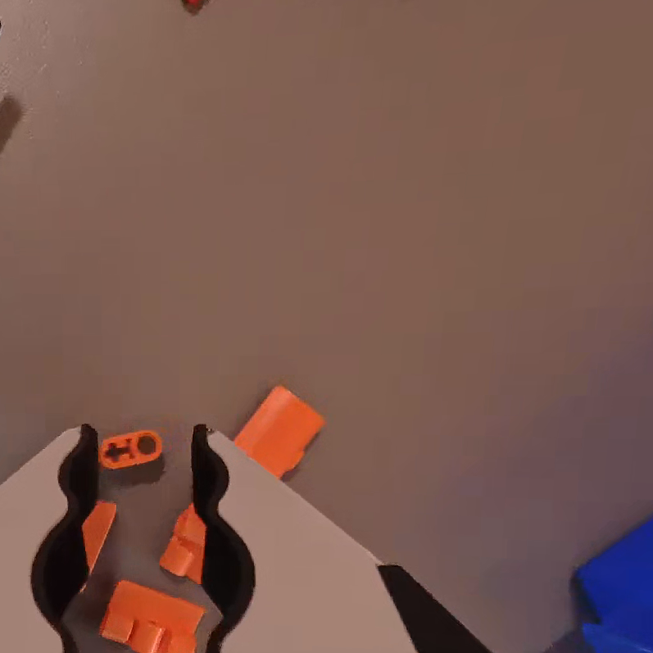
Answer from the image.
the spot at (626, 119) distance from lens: 212 millimetres
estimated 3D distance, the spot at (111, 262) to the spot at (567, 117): 120 millimetres
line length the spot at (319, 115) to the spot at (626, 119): 80 millimetres
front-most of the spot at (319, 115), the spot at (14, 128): the spot at (14, 128)
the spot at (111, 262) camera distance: 159 millimetres
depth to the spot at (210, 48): 172 millimetres
